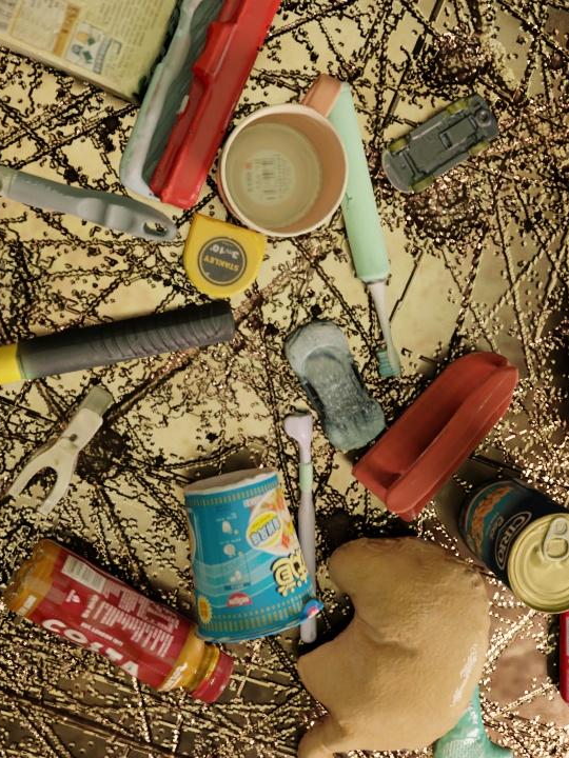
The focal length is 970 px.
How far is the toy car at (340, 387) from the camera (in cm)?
73.7
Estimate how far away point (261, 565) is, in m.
0.67
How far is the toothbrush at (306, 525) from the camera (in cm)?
75.9
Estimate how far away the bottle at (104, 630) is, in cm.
72.7
